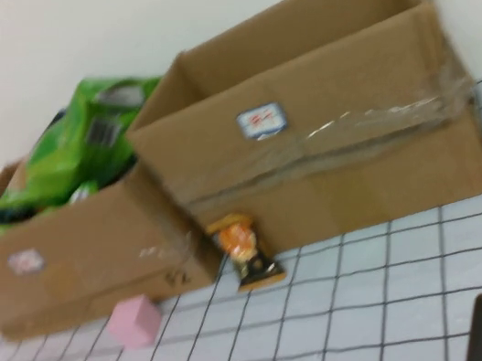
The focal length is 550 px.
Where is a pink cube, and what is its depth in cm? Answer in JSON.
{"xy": [134, 320], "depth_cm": 54.6}
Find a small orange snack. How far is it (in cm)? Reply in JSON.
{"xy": [234, 233], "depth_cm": 53.6}
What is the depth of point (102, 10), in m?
0.64
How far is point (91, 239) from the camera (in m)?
0.54
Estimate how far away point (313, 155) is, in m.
0.47
